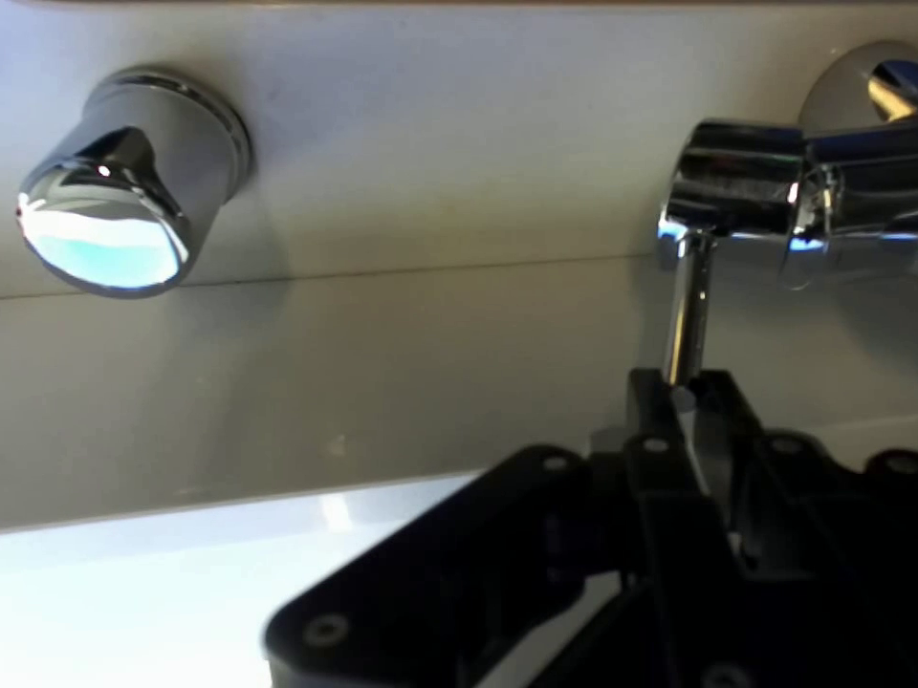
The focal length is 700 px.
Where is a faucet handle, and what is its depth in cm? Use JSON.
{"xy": [690, 311], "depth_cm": 18.1}
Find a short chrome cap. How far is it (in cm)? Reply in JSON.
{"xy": [126, 191], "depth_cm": 17.4}
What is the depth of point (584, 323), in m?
0.259
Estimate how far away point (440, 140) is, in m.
0.240
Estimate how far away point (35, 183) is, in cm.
16.9
